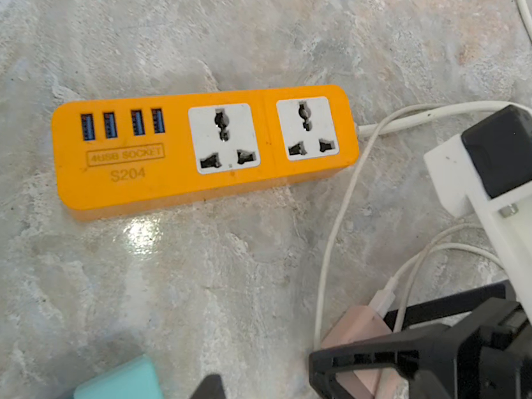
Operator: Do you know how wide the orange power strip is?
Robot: 2.0 inches
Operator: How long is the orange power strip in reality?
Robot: 6.2 inches
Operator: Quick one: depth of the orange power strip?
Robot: 8.2 inches
